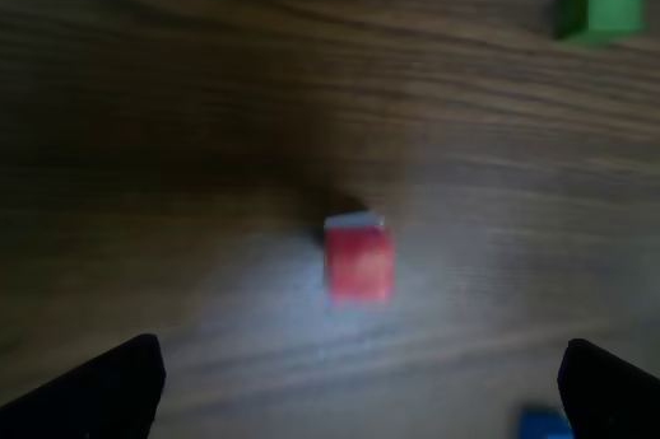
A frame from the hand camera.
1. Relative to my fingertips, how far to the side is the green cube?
Roughly 10.7 centimeters right for the green cube.
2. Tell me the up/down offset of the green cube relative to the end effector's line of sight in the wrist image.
Go 7.6 centimeters up.
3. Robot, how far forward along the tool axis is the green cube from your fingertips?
15.8 centimeters in the pointing direction.
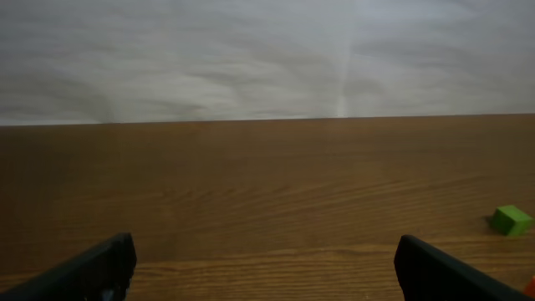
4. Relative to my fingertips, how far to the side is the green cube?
Roughly 29.6 centimeters right for the green cube.
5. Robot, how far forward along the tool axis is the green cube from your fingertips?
20.7 centimeters in the pointing direction.
